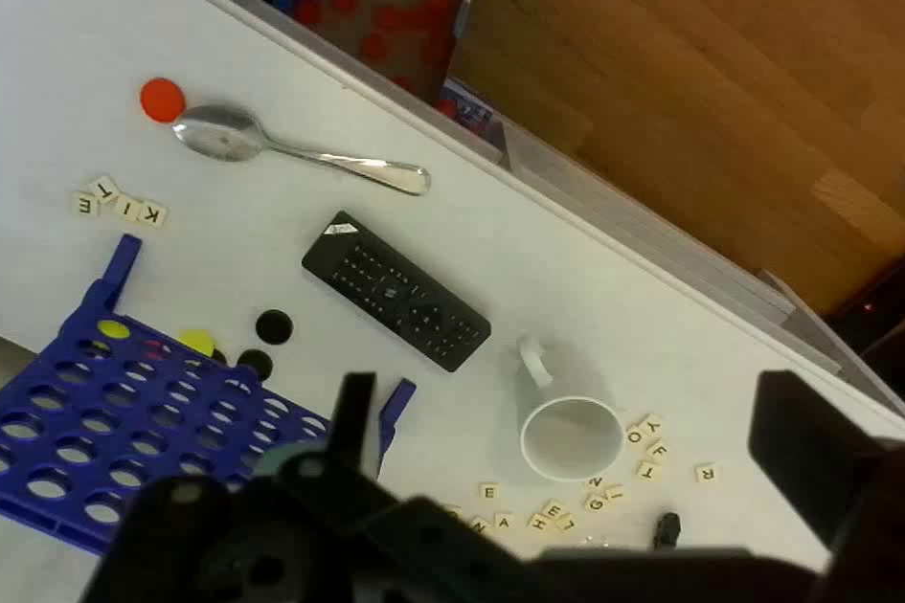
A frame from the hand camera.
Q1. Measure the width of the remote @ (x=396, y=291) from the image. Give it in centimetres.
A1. 5.9

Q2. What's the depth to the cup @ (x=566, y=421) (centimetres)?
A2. 58.9

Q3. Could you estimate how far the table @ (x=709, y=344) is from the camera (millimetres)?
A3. 610

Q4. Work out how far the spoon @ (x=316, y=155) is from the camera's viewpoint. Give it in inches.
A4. 21.4

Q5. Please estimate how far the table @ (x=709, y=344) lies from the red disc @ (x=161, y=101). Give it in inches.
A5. 19.3

